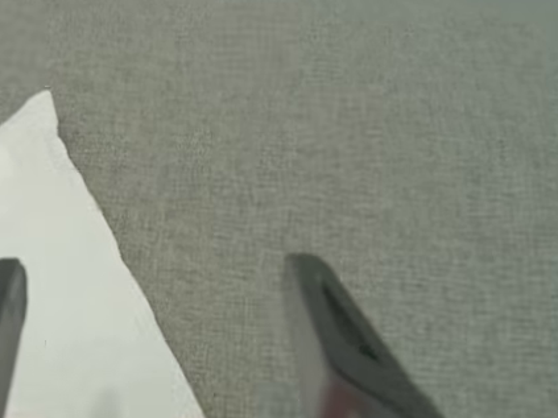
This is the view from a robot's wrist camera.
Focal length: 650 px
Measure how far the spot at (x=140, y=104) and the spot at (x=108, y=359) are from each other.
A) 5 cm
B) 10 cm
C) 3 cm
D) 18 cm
B

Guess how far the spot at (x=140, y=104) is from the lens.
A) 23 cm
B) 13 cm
A

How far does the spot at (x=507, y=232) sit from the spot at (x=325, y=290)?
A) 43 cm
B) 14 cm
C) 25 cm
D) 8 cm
B

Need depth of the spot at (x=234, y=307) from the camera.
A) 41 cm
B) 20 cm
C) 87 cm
B

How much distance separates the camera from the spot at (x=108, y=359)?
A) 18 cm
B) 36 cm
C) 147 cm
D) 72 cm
A

